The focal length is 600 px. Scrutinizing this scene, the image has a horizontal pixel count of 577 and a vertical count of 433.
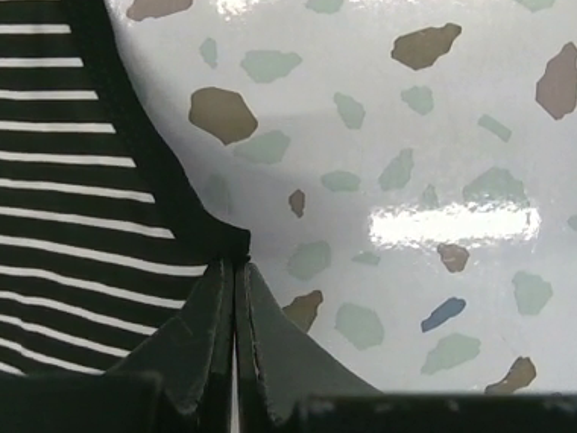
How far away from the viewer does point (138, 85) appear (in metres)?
0.177

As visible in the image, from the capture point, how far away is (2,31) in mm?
170

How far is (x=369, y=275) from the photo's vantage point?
0.638 feet

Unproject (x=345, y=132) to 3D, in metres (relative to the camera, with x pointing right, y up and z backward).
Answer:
(0.017, 0.025, -0.180)

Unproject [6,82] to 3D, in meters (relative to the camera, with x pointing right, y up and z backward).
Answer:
(-0.086, 0.041, -0.175)

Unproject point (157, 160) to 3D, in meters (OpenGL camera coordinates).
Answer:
(-0.040, 0.017, -0.181)

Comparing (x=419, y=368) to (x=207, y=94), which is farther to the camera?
(x=419, y=368)

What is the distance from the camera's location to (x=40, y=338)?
0.200m

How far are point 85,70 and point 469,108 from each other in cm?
11.4

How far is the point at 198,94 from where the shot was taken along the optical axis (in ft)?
0.582

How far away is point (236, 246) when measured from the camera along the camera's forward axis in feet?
0.620

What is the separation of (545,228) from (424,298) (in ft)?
0.139

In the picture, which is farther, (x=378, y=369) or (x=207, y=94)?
(x=378, y=369)

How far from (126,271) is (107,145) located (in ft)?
0.136

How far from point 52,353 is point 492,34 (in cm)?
17.3

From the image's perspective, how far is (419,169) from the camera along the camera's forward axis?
184 mm

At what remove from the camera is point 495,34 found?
6.75 inches

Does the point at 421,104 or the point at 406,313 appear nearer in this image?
the point at 421,104

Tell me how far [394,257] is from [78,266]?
4.02 inches

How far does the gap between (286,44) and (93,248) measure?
8.9 cm

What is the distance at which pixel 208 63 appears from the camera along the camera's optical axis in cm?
17.5
